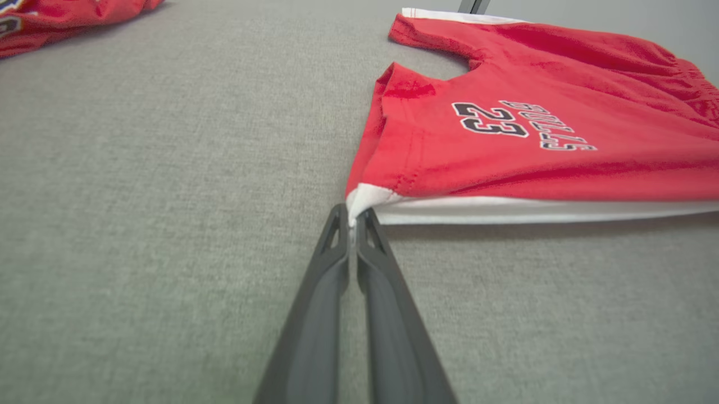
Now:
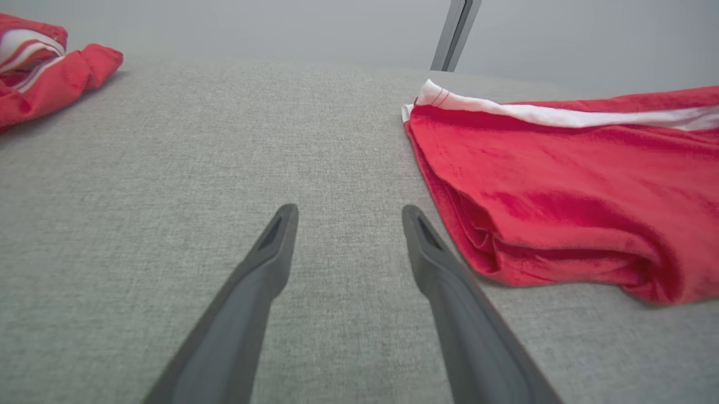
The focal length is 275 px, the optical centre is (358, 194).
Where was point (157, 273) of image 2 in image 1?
[215, 124]
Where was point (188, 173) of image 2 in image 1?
[235, 69]
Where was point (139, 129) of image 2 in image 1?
[192, 39]
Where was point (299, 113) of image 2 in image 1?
[326, 39]
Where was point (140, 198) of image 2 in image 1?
[198, 80]
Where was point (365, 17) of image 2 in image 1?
out of view
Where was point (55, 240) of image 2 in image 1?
[133, 100]
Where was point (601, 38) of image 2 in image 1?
[621, 18]
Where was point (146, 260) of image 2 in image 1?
[206, 116]
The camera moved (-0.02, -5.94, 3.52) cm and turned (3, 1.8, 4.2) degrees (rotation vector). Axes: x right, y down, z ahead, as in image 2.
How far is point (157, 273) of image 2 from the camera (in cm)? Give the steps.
In image 1: (215, 124)
Lens distortion: small
Without the rotation = (215, 124) rotated by (-3, -1.8, -4.2) degrees = (201, 149)
Parallax in y = 149 - 273 = -124 px
Pixels from centre = 149 - 194 = -45 px
Depth = (focal length * move down - pixels from centre * move ahead) / parallax = (275 * (-5.94) - (-45) * 3.52) / (-124) = (-1633.5 - (-158.4)) / (-124) = -1475.1 / (-124) = 11.9 cm
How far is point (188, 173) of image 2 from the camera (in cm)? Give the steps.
In image 1: (235, 69)
Lens distortion: small
Without the rotation = (235, 69) rotated by (-3, -1.8, -4.2) degrees = (219, 94)
Parallax in y = 94 - 173 = -79 px
Pixels from centre = 94 - 194 = -100 px
Depth = (focal length * move down - pixels from centre * move ahead) / parallax = (275 * (-5.94) - (-100) * 3.52) / (-79) = (-1633.5 - (-352)) / (-79) = -1281.5 / (-79) = 16.2 cm
